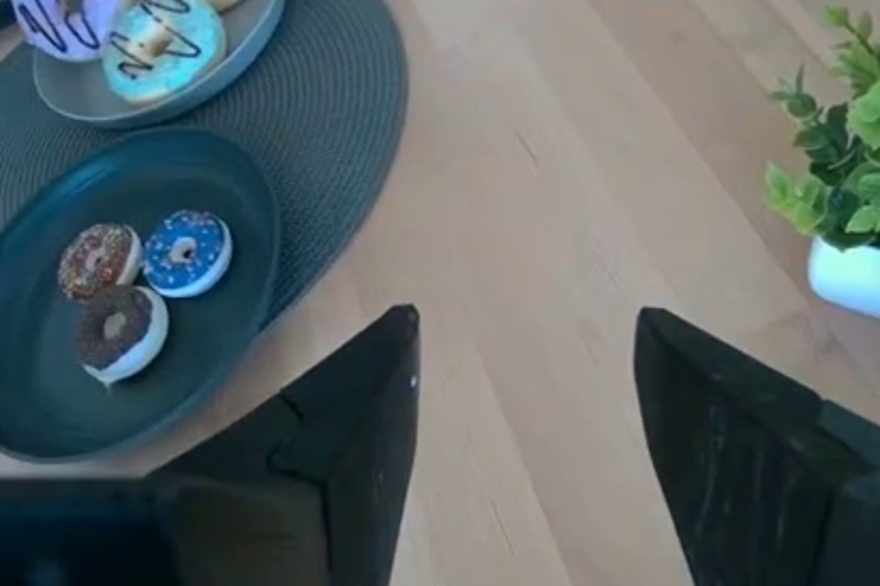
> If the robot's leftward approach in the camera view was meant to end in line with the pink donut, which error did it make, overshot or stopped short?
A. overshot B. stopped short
B
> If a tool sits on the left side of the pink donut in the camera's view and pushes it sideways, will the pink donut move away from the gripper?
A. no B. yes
A
